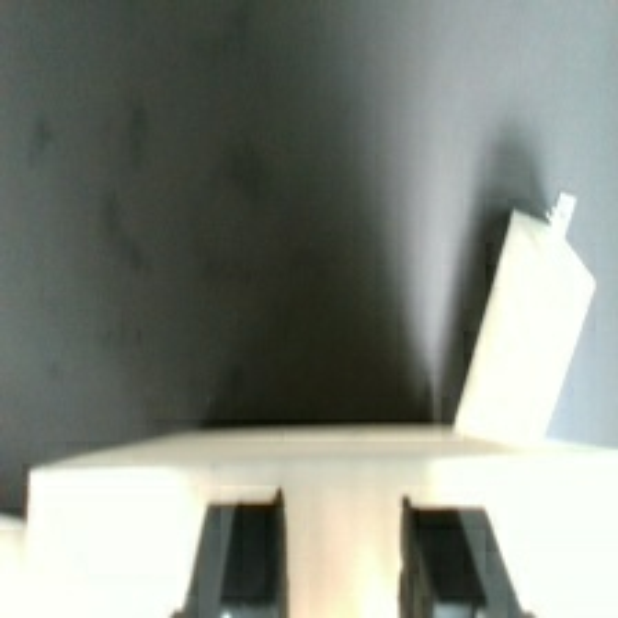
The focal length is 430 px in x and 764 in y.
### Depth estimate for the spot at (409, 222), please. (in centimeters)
19 cm

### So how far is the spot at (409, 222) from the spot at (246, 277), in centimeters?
7 cm

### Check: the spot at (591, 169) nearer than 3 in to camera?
no

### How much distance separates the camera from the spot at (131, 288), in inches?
8 in

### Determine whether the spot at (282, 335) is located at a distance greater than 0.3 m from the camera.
no

